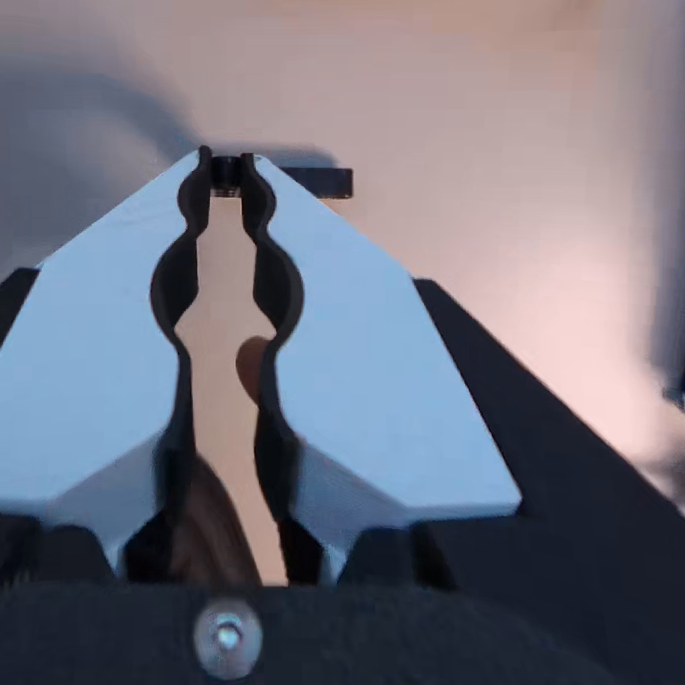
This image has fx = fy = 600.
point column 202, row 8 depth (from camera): 0.145 metres
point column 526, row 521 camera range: 0.072 metres
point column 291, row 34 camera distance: 0.152 metres
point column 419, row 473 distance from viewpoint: 0.074 metres
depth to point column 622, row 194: 0.188 metres
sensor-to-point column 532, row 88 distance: 0.171 metres
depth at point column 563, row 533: 0.072 metres
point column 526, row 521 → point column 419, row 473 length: 0.011 metres
